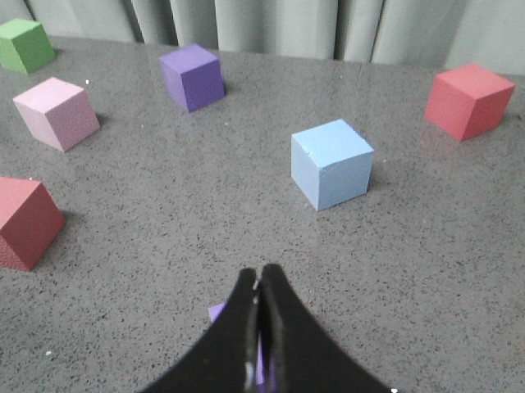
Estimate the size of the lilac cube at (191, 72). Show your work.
Physical size ≈ 8.3 cm
Endpoints: (183, 47), (203, 105)
Size in the image = √((203 - 183)² + (105 - 47)²) = 61 px
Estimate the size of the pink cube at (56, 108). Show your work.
Physical size ≈ 8.5 cm
Endpoints: (42, 83), (76, 144)
Size in the image = √((76 - 42)² + (144 - 83)²) = 70 px
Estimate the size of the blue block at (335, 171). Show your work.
Physical size ≈ 8.1 cm
Endpoints: (320, 125), (345, 200)
Size in the image = √((345 - 320)² + (200 - 125)²) = 79 px
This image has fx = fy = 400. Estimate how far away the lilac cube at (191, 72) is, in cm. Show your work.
Distance = focal length · physical size / size in the image = 400 · 8.3 / 61 = 54.4 cm
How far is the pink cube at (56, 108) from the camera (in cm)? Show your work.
Distance = focal length · physical size / size in the image = 400 · 8.5 / 70 = 48.6 cm
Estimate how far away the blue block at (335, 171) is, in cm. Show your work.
Distance = focal length · physical size / size in the image = 400 · 8.1 / 79 = 41.0 cm
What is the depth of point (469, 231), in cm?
38.8
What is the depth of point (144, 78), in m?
0.627
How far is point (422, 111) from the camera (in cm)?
52.7
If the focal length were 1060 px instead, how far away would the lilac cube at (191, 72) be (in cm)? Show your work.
Distance = focal length · physical size / size in the image = 1060 · 8.3 / 61 = 144.2 cm
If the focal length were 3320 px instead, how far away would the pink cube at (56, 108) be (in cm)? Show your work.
Distance = focal length · physical size / size in the image = 3320 · 8.5 / 70 = 403.1 cm
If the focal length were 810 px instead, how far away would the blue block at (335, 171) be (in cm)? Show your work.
Distance = focal length · physical size / size in the image = 810 · 8.1 / 79 = 83.1 cm
